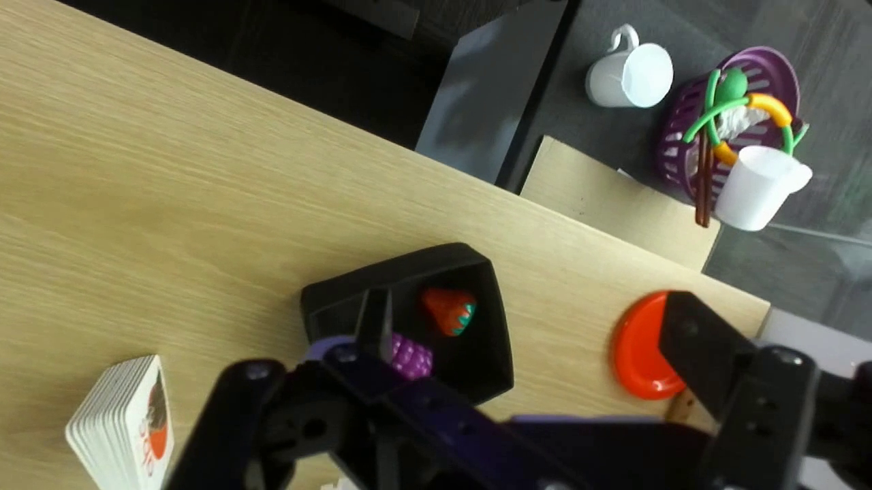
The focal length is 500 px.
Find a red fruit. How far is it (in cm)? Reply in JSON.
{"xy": [448, 309], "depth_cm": 45.5}
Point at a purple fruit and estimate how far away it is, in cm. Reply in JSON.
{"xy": [413, 357], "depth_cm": 45.8}
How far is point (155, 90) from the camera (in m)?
0.385
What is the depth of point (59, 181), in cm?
38.0
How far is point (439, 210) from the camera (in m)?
0.478
